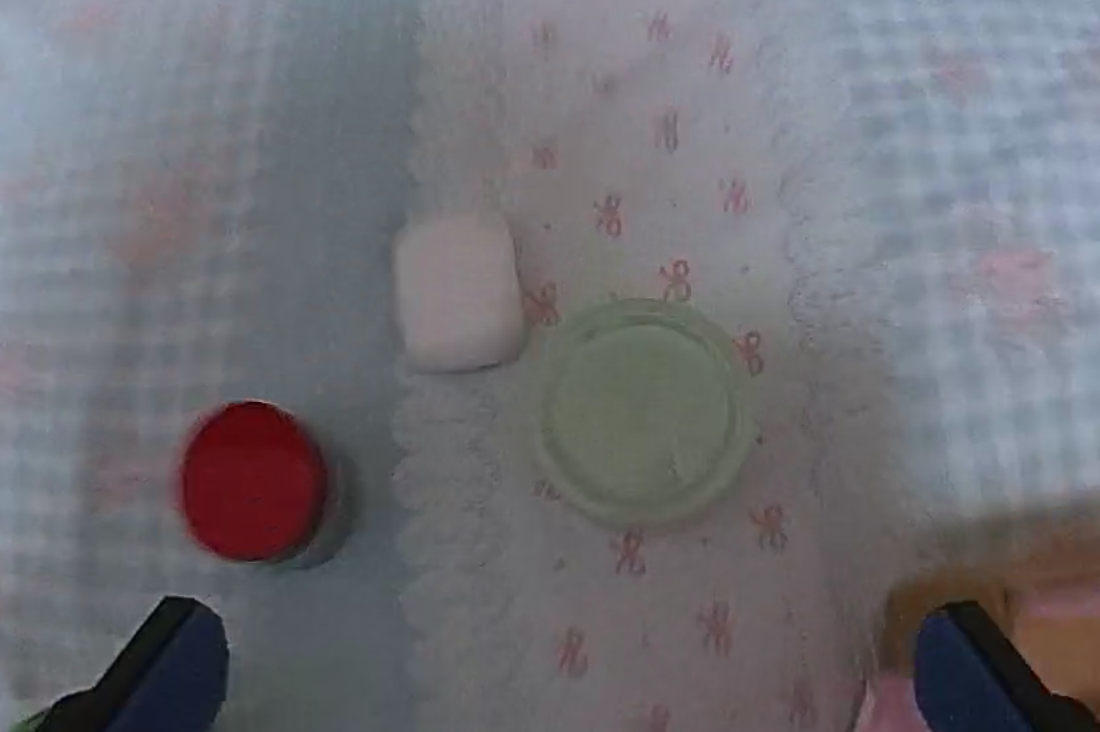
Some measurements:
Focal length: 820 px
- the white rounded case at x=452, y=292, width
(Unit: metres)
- ~0.045 metres
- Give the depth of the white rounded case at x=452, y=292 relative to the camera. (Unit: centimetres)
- ~28.6 centimetres
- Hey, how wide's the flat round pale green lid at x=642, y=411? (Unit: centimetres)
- ~6.2 centimetres
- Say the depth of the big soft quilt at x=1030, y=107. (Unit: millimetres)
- ~291 millimetres
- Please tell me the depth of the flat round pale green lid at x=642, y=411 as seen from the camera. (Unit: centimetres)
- ~24.5 centimetres
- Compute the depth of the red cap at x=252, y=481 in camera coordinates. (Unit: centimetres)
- ~24.8 centimetres
